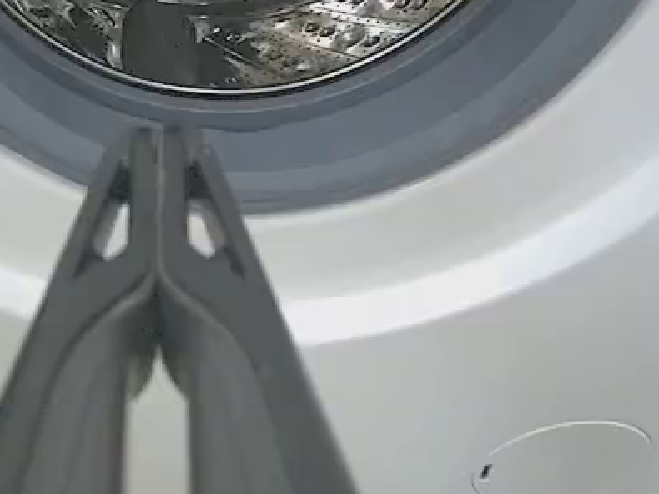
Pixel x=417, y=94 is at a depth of 42cm.
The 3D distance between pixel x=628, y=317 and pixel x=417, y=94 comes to 17cm.
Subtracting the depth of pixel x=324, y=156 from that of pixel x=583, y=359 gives 10cm.
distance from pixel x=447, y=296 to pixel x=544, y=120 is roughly 11cm
